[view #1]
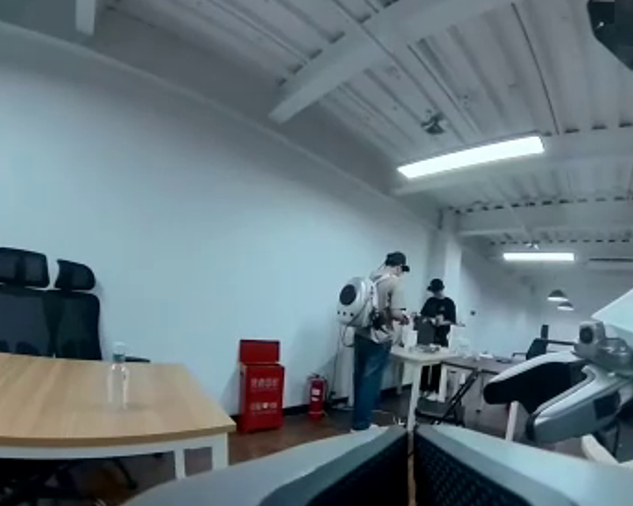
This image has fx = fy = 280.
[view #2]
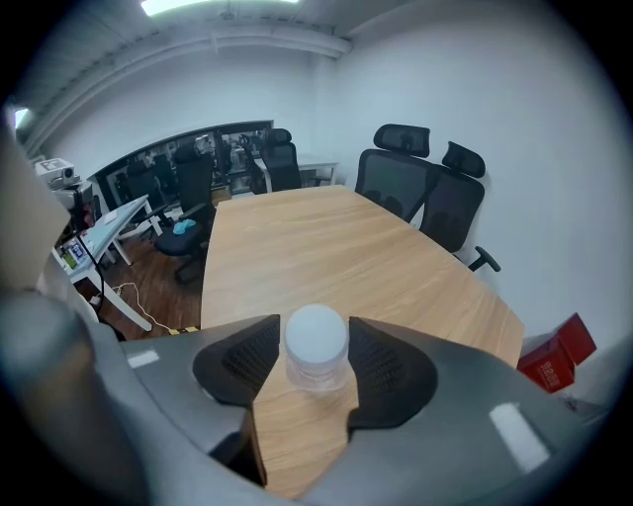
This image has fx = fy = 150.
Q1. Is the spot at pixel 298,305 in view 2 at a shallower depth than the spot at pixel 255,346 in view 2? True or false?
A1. False

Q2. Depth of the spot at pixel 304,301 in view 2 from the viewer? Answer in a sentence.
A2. Seen from the camera, the spot at pixel 304,301 in view 2 lies at a depth of 1.0 ft.

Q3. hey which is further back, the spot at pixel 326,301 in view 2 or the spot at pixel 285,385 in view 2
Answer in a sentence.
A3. Looking at the spot at pixel 326,301 in view 2 and the spot at pixel 285,385 in view 2, the one further back is the spot at pixel 326,301 in view 2.

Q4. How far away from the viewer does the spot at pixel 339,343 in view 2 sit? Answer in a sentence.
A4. The spot at pixel 339,343 in view 2 appears at a camera distance of 0.3 ft.

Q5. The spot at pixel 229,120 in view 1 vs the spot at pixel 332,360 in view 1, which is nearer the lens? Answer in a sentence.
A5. Of the spot at pixel 229,120 in view 1 and the spot at pixel 332,360 in view 1, the shallower in depth is the spot at pixel 229,120 in view 1.

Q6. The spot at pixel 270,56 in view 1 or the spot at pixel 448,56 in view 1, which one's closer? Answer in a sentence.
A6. Comparing the spot at pixel 448,56 in view 1 with the spot at pixel 270,56 in view 1, the nearer to the camera is the spot at pixel 448,56 in view 1.

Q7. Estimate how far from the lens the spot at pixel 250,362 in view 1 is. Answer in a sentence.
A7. Along the camera's viewing axis, the spot at pixel 250,362 in view 1 is 6.6 ft out.

